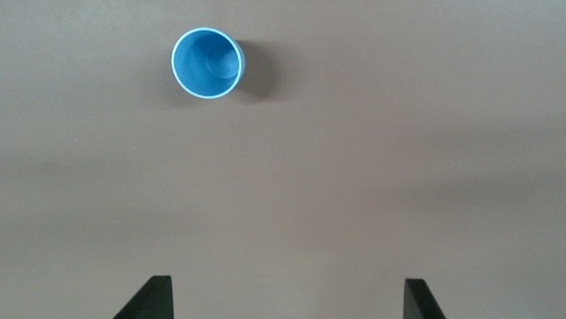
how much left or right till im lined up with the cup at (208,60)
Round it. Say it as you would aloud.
five inches left

